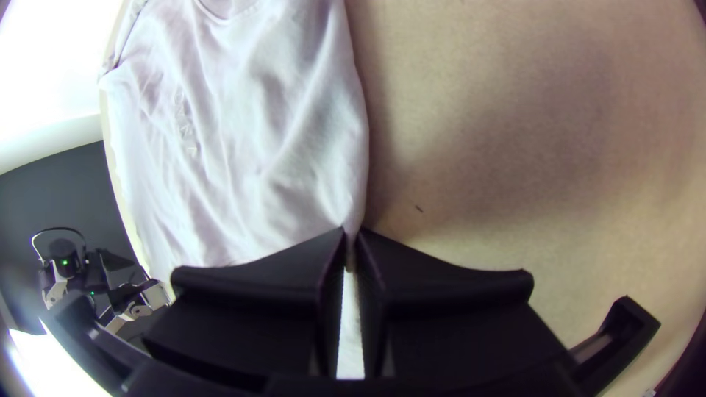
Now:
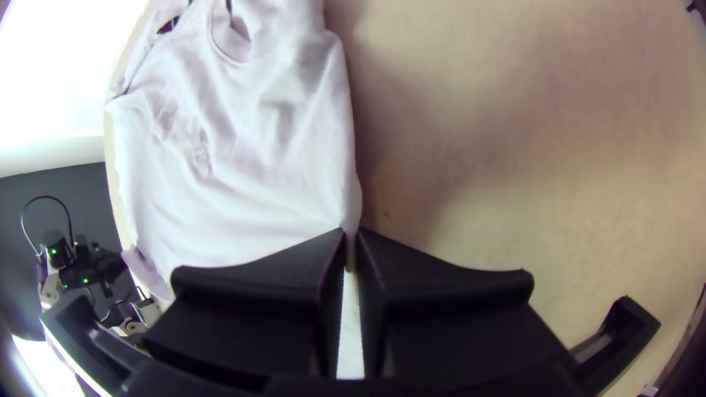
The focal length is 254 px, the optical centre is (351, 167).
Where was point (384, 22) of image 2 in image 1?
out of view
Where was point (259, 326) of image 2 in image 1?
on the gripper
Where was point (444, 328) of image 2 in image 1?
on the gripper
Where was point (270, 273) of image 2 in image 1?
on the gripper
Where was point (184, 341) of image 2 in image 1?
on the gripper
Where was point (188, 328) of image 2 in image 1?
on the gripper
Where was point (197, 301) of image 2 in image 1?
on the gripper
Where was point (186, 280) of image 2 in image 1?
on the gripper
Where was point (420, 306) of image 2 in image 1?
on the gripper
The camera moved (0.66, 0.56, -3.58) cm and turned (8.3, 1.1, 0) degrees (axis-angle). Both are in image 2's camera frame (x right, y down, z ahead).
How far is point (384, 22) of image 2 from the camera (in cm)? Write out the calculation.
Match in image 1: out of view, so can't triangulate
Estimated depth ≈ 12.0 cm
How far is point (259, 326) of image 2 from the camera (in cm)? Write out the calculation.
Match in image 1: it moves with the camera, so can't triangulate
Estimated depth ≈ 3.5 cm
